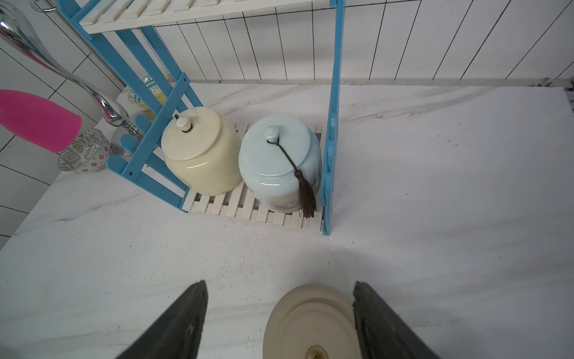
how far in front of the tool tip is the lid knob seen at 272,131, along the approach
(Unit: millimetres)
202 mm
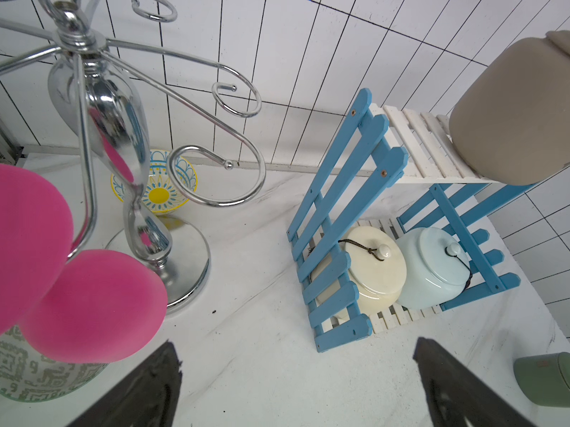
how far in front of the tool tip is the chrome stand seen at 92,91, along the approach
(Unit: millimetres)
98 mm
